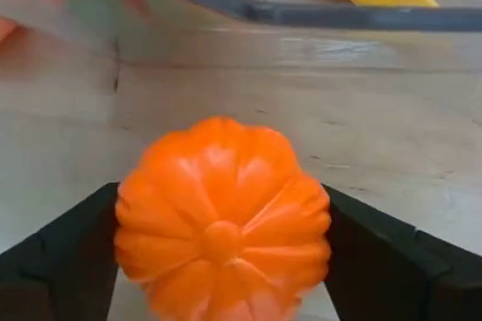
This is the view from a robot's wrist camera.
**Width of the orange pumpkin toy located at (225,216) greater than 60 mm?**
Nope.

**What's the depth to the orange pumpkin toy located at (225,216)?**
I'd say 8.0 cm.

